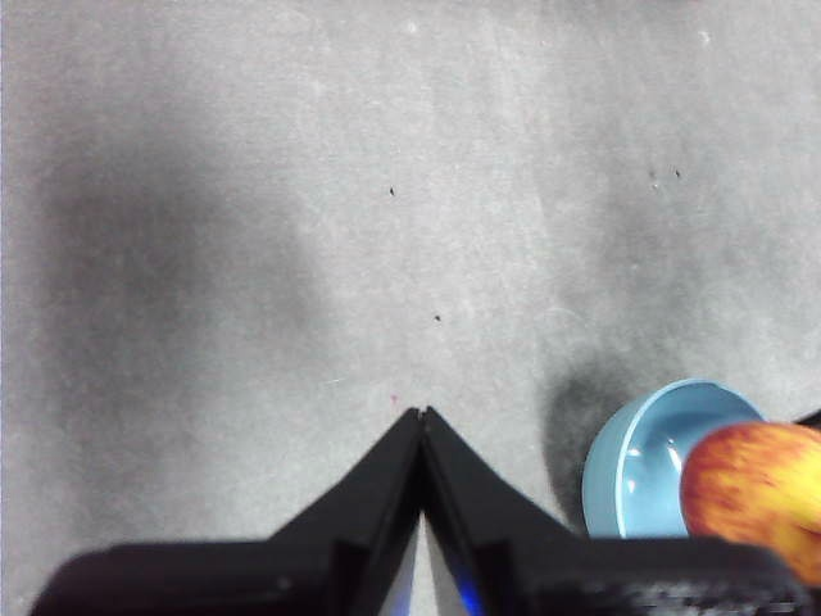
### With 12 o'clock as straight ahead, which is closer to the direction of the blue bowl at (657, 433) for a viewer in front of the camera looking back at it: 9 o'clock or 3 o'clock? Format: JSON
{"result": "9 o'clock"}

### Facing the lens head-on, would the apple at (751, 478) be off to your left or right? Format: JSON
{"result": "left"}

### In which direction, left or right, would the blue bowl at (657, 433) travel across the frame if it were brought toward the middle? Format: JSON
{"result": "left"}

